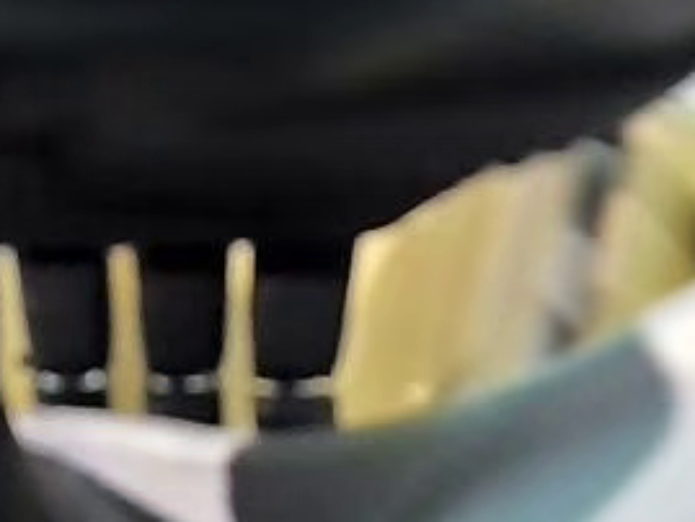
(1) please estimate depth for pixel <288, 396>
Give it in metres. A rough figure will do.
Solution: About 0.13 m.
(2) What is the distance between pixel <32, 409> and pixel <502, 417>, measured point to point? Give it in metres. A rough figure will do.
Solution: About 0.08 m.
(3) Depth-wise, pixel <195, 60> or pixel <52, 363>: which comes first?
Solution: Pixel <195, 60>.
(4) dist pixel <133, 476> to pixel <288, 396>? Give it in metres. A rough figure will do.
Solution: About 0.03 m.
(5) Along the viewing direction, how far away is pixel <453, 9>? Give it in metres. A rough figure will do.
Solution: About 0.06 m.
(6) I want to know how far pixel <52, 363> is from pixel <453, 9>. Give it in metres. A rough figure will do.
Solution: About 0.10 m.
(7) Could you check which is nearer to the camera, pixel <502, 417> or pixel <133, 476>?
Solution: Pixel <133, 476>.
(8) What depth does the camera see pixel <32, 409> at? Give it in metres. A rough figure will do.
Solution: About 0.13 m.
